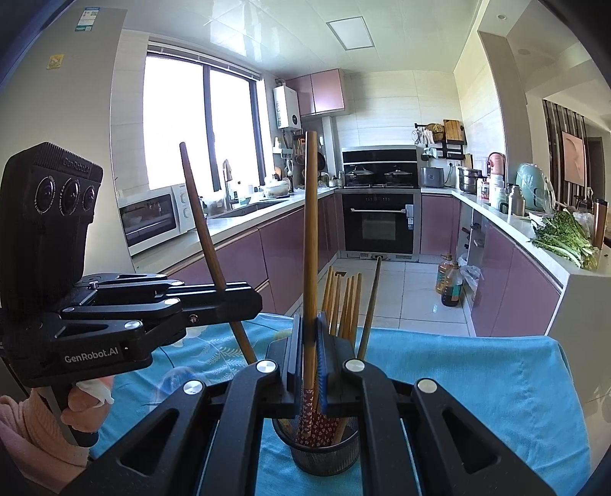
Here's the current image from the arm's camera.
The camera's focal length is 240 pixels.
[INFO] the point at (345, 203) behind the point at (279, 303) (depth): 0.9 m
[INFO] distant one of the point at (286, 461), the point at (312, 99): The point at (312, 99)
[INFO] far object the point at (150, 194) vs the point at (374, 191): The point at (374, 191)
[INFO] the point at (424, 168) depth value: 2.1 m
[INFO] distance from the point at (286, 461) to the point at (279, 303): 1.3 m
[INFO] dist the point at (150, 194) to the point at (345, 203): 2.0 m
